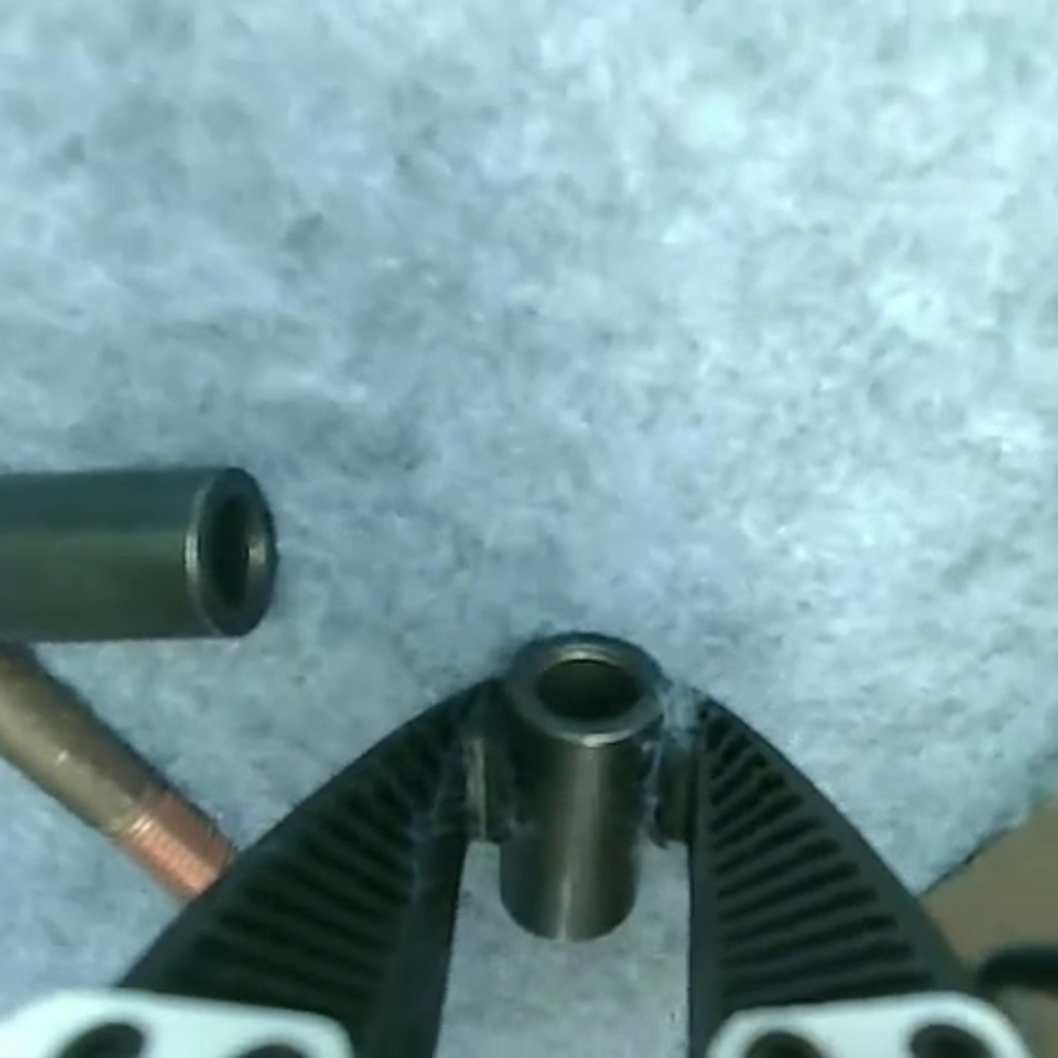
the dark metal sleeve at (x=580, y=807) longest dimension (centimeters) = 3.7
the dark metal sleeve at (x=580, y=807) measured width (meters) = 0.015
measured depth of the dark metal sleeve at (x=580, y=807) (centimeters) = 10.8
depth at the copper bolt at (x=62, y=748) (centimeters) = 11.9
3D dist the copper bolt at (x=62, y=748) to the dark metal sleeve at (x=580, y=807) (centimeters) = 6.3
